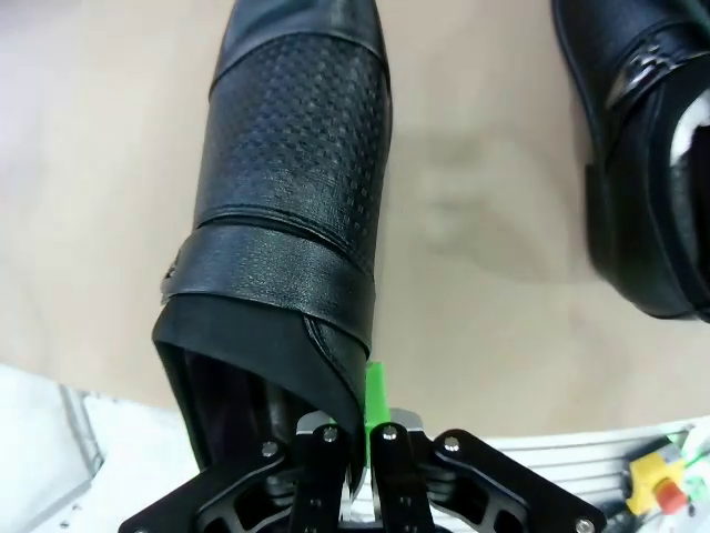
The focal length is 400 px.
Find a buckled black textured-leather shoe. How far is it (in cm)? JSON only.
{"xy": [264, 324], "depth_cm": 10.1}
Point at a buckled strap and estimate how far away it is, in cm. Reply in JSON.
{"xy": [252, 263], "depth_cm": 10.5}
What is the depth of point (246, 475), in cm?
8.5
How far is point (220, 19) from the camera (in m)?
0.197
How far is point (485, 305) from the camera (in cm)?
23.1
